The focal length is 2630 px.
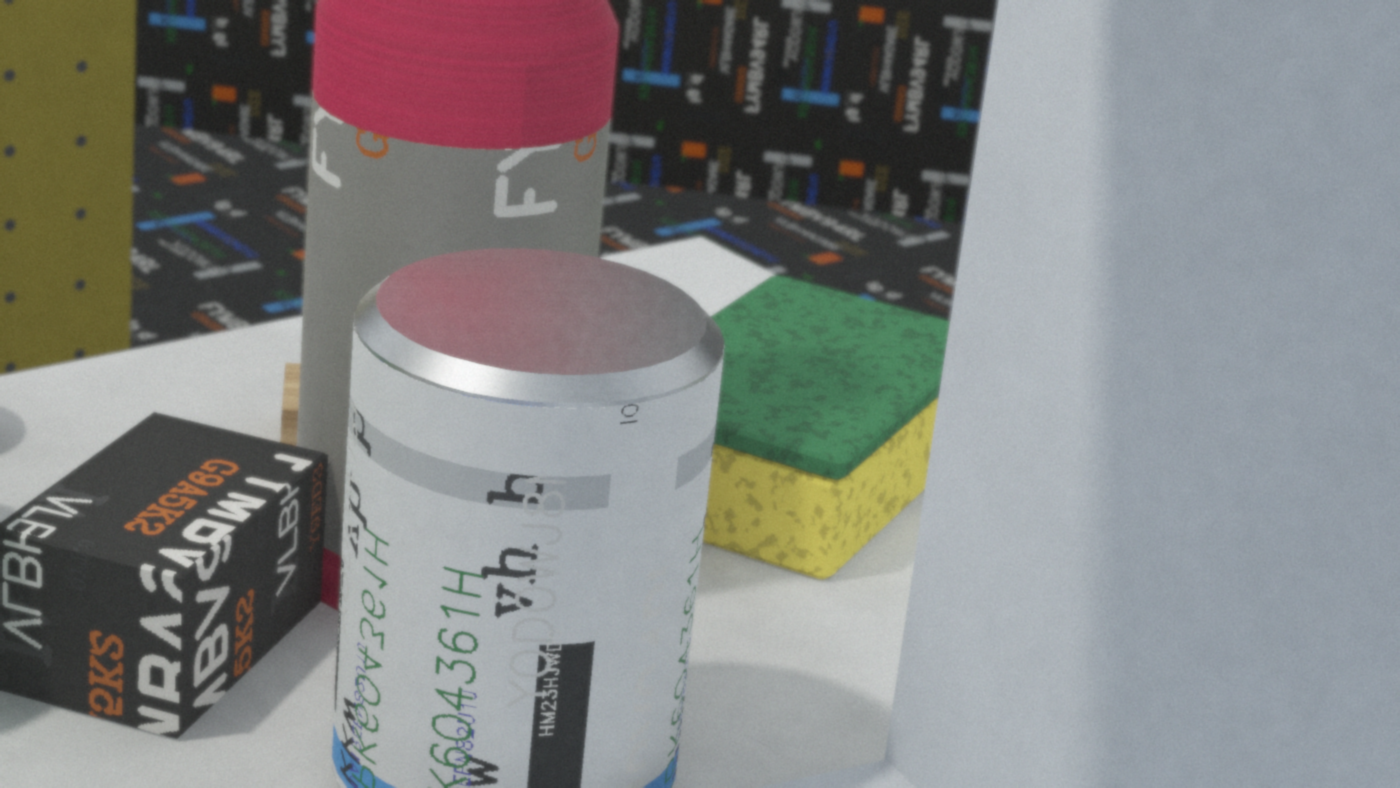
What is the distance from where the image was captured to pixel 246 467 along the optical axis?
23.73 inches

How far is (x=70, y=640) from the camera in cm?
56.8

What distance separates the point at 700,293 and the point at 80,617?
31.9 cm

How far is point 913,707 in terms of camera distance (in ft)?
1.806

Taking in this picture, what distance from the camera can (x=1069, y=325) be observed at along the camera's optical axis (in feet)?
1.604

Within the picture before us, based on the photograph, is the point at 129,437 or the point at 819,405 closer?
the point at 129,437

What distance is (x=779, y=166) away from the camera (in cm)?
315.6

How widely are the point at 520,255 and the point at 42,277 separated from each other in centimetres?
124.7

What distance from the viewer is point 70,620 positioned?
1.858 ft

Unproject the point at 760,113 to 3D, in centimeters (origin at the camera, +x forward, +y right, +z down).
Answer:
(313.2, 7.2, -33.4)

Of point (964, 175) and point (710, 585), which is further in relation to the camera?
point (964, 175)

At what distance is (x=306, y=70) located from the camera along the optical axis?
3.151 m

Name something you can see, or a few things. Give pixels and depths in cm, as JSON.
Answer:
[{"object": "sponge", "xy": [819, 422], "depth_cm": 67.3}]

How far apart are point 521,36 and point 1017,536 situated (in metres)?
0.157

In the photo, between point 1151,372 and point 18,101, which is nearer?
point 1151,372

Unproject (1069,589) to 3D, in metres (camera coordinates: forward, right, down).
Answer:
(0.498, 0.070, 0.037)

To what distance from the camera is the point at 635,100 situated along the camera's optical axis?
3.136m

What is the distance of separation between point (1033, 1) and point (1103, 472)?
0.088 metres
